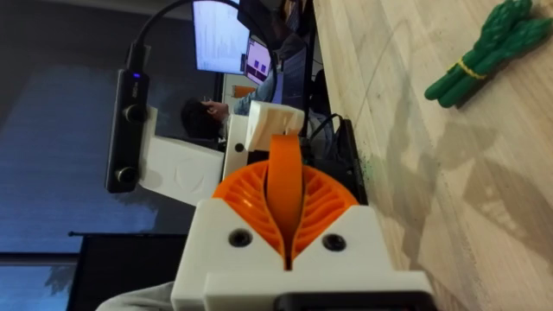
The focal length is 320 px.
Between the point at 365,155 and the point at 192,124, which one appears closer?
the point at 365,155

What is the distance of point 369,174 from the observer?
1.401ft

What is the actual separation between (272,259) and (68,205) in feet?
7.620

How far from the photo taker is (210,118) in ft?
4.555

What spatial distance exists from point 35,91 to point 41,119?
0.232 m

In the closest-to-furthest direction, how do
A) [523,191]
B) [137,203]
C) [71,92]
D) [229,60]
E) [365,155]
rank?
[523,191]
[365,155]
[229,60]
[137,203]
[71,92]

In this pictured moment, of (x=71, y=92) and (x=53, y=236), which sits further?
(x=71, y=92)

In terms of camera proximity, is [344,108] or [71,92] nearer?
[344,108]

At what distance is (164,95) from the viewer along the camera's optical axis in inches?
92.52

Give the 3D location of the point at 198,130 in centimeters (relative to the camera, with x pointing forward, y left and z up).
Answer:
(138.7, 35.9, 8.9)

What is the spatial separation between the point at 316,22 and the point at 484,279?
627mm

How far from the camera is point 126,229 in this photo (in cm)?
199.6

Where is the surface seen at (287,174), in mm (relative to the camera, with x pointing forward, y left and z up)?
(146, -3, -11)

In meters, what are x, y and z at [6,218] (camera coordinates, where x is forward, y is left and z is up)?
(1.902, 1.650, -0.405)

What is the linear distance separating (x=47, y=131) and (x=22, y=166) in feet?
0.865

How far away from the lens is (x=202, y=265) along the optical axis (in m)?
0.100

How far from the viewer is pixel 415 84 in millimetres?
341

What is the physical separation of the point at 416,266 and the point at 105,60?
8.660ft

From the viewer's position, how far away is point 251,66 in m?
1.766

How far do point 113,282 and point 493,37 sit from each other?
175.4cm

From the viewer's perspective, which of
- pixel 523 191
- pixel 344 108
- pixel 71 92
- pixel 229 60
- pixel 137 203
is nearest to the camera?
pixel 523 191

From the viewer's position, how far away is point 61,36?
2.379 meters

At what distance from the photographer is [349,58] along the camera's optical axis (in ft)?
1.709
